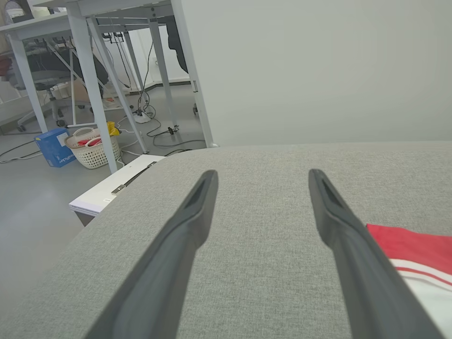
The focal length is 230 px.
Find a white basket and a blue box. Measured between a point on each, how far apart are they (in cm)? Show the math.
White basket: pixel (89, 154), depth ≈ 129.7 cm
Blue box: pixel (58, 153), depth ≈ 142.5 cm
Offset in the image plane ≈ 30.6 cm
Depth offset = 142.5 − 129.7 = 12.8 cm
Straight-line distance = √(offset in the image plane² + depth offset²) = √(30.6² + 12.8²) = 33.2 cm
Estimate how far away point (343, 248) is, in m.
0.08
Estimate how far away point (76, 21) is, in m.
0.82
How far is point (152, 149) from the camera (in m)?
1.50
